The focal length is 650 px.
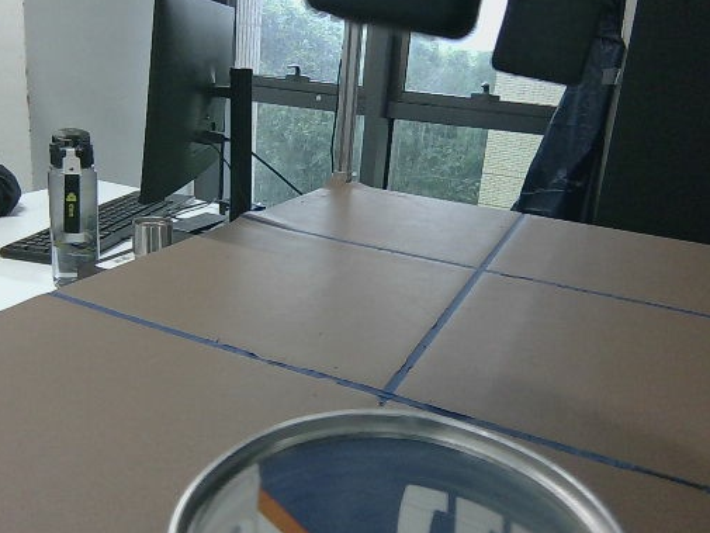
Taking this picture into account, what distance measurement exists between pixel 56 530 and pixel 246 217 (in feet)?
2.42

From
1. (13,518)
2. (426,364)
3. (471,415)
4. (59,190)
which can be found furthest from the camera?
(59,190)

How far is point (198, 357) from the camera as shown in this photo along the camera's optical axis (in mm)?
608

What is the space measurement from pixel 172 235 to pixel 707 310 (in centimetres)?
74.5

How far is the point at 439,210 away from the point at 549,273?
36.8 cm

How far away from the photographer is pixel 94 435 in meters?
0.48

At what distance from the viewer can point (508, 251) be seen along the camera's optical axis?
3.403 feet

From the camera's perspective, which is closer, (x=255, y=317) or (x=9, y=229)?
(x=255, y=317)

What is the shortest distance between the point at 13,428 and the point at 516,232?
0.89 m

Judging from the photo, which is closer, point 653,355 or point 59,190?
point 653,355

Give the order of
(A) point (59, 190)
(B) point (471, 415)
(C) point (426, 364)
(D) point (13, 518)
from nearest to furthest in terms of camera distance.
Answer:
(D) point (13, 518), (B) point (471, 415), (C) point (426, 364), (A) point (59, 190)

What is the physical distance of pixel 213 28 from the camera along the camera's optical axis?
1.17 metres

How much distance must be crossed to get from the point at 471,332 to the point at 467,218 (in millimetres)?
526

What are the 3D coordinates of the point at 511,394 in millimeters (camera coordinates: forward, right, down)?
(599, 140, 115)

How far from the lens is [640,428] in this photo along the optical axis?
1.854 feet

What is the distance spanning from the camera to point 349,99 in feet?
4.39

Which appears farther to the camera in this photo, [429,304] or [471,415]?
[429,304]

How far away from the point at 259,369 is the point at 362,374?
95 mm

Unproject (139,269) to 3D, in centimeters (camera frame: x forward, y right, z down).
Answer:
(81.3, -27.0, 0.4)

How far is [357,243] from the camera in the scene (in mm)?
1008

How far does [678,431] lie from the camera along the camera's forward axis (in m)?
0.57

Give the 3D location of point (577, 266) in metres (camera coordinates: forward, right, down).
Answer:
(0.995, 0.333, 0.000)

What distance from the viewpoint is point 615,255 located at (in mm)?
1074
